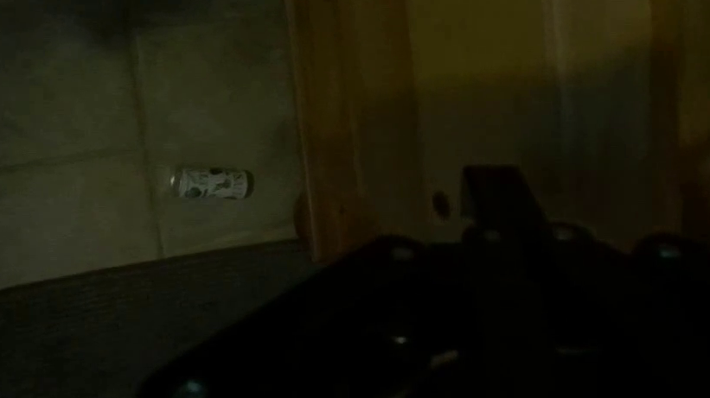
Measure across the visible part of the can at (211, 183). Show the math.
True span ≈ 11.5 cm
Opposite edges: (166, 181), (253, 185)
Apparent span = √((253 − 166)² + (185 − 181)²) = 87 px
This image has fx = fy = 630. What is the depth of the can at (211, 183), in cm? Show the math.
Depth = focal length × true span ÷ apparent span = 630 × 11.5 ÷ 87 = 83.3 cm
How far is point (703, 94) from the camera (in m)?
0.420
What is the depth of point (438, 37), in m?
0.222
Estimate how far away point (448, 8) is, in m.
0.215
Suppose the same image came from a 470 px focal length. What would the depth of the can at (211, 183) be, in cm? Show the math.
Depth = focal length × true span ÷ apparent span = 470 × 11.5 ÷ 87 = 62.1 cm
